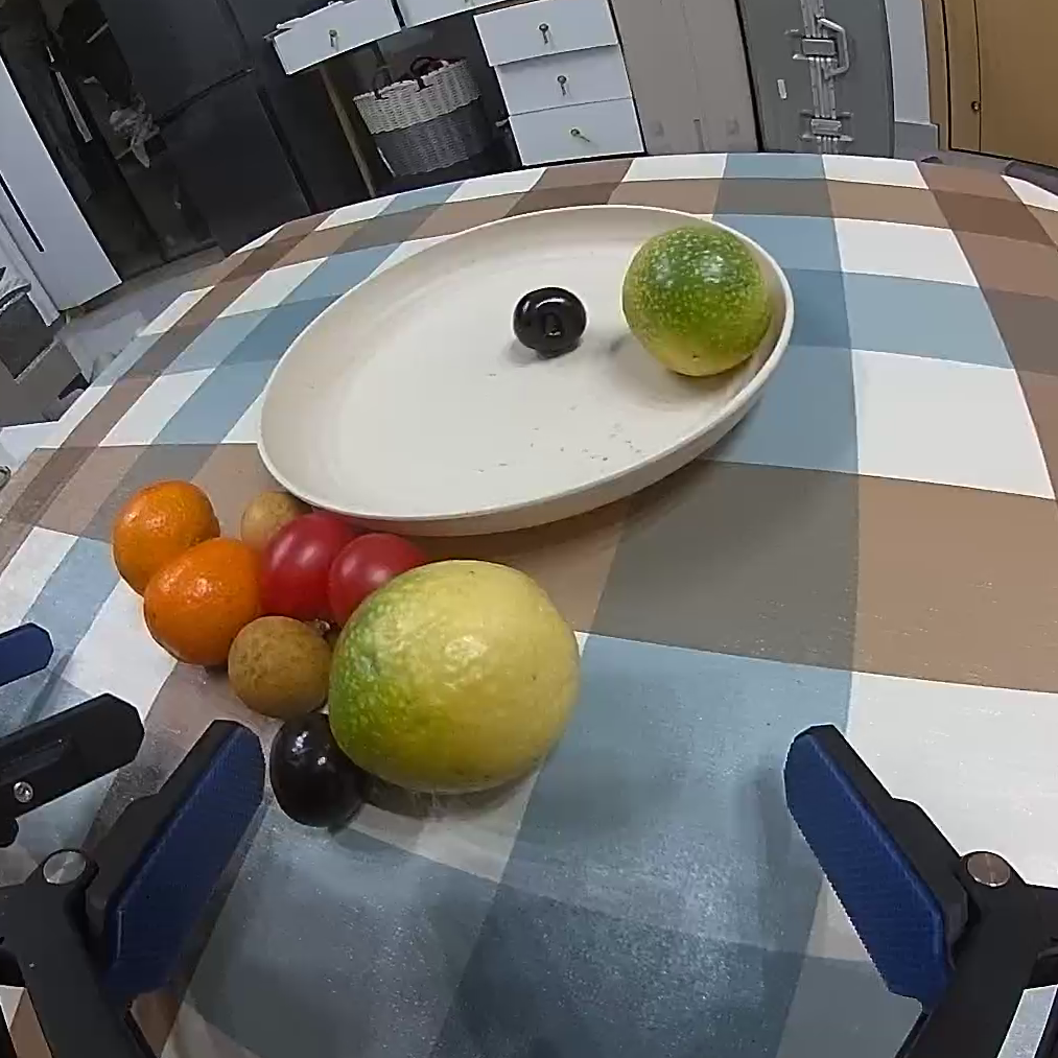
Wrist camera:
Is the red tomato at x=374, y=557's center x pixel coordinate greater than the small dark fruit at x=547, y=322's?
no
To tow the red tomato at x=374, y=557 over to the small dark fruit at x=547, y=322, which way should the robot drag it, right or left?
right
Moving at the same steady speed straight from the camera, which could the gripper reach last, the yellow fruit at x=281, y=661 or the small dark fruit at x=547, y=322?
the small dark fruit
